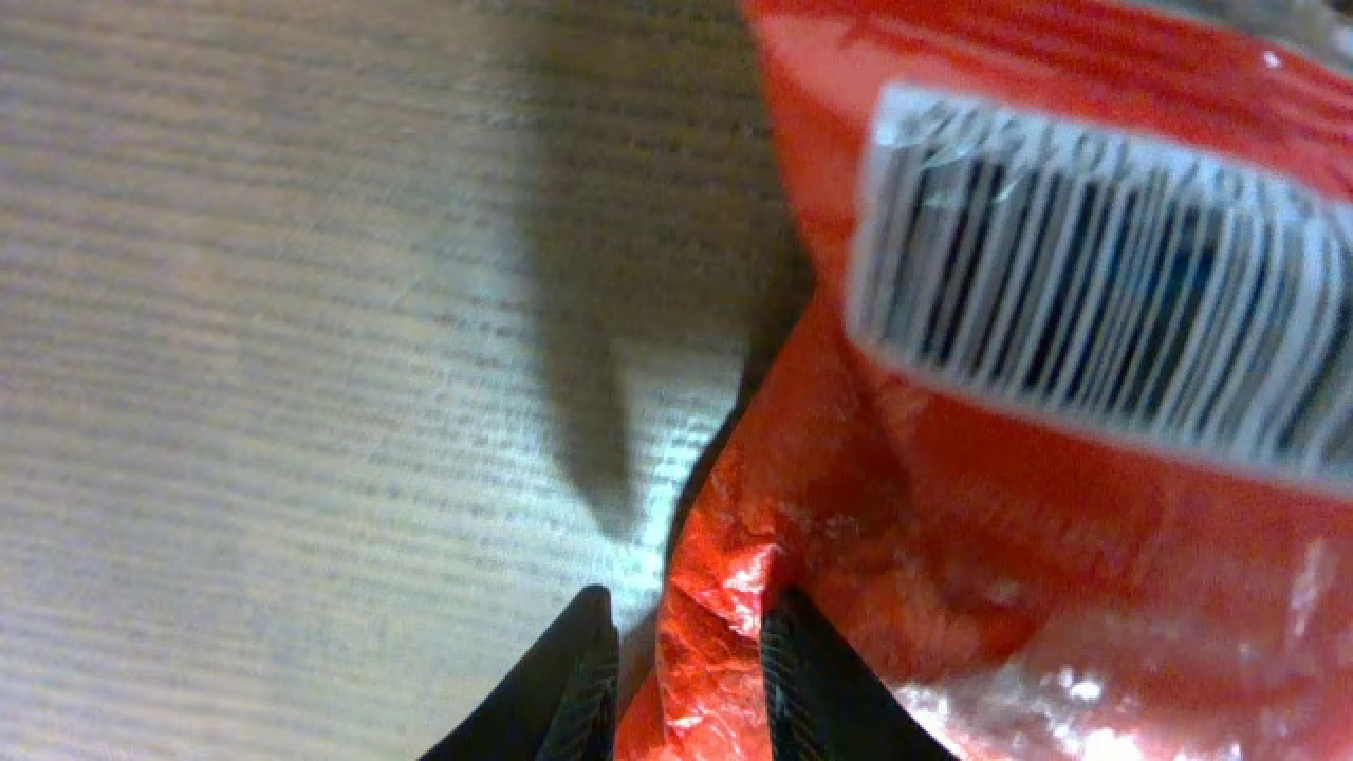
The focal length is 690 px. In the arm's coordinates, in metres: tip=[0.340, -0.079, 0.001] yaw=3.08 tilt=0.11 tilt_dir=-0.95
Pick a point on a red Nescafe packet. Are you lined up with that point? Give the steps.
Red Nescafe packet: pixel (1036, 466)
Where the gripper would land: (677, 600)
Gap right in the image ≈ 0.047 m
Gap up in the image ≈ 0.024 m
Image right, in the arm's axes = (cos(yaw), sin(yaw)) = (cos(3.08), sin(3.08)) = (-0.998, 0.062)
Image up, in the arm's axes = (-sin(yaw), cos(yaw)) = (-0.062, -0.998)
Move = gap right × image right + gap up × image up = 0.047 × (-0.998, 0.062) + 0.024 × (-0.062, -0.998) = (-0.048, -0.021) m
Target = tip + move = (0.340, -0.079) + (-0.048, -0.021) = (0.292, -0.100) m
Length of the move = √((-0.048)² + (-0.021)²) = 0.052 m
Lined up (within 0.02 m)? 0.052 ≥ 0.02, so no
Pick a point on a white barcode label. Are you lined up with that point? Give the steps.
White barcode label: pixel (1102, 284)
Where the gripper would land: (677, 600)
Gap right in the image ≈ 0.049 m
Gap up in the image ≈ 0.048 m
Image right, in the arm's axes = (cos(yaw), sin(yaw)) = (cos(3.08), sin(3.08)) = (-0.998, 0.062)
Image up, in the arm's axes = (-sin(yaw), cos(yaw)) = (-0.062, -0.998)
Move = gap right × image right + gap up × image up = 0.049 × (-0.998, 0.062) + 0.048 × (-0.062, -0.998) = (-0.052, -0.045) m
Target = tip + move = (0.340, -0.079) + (-0.052, -0.045) = (0.288, -0.124) m
Length of the move = √((-0.052)² + (-0.045)²) = 0.069 m
Lined up (within 0.02 m)? 0.069 ≥ 0.02, so no
